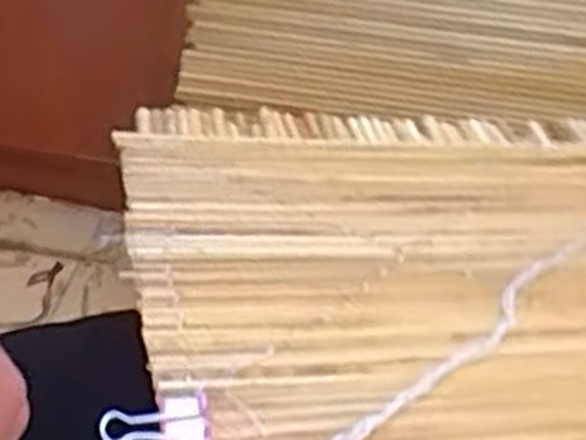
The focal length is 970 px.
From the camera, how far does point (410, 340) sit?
0.36 m

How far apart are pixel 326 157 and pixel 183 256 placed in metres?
0.10

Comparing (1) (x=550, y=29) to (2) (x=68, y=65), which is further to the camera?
(2) (x=68, y=65)

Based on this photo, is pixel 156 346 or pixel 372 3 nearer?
pixel 156 346

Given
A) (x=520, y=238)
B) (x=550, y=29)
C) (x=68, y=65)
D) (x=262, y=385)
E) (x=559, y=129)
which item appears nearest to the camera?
(x=262, y=385)

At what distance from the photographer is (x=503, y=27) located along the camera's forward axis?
32.39 inches

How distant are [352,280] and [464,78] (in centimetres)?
49.1

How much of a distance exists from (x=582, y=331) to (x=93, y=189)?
73.6 cm

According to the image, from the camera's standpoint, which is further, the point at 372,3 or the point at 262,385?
the point at 372,3

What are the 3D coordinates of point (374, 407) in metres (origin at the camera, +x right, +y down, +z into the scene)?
(0.028, 0.064, 0.329)

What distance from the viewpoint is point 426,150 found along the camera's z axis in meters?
0.48

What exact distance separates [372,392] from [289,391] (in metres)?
0.03

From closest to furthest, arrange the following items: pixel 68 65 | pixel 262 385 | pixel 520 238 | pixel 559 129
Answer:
pixel 262 385 → pixel 520 238 → pixel 559 129 → pixel 68 65

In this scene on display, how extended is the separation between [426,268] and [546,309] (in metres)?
0.05

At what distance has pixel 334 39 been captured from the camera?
2.755 ft

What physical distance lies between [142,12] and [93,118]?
0.404 ft

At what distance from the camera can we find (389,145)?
48.0 centimetres

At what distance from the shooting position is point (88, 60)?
0.94m

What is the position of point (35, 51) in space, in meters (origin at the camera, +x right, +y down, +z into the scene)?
(-0.254, -0.166, 0.950)

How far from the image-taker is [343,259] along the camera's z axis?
1.291ft

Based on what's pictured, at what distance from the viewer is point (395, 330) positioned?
36.2cm

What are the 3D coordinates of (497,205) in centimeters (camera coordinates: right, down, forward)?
(9.1, -0.6, 44.2)

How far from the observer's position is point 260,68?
2.805 feet
